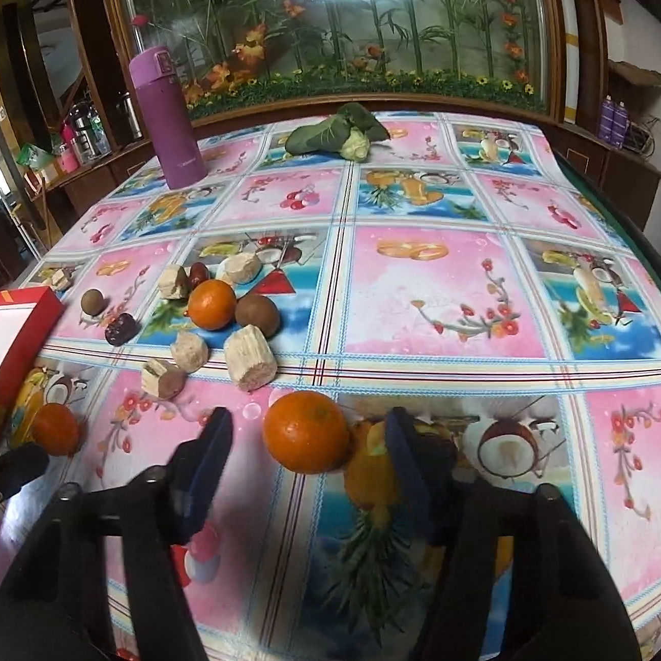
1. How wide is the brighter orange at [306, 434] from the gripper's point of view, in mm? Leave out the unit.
33
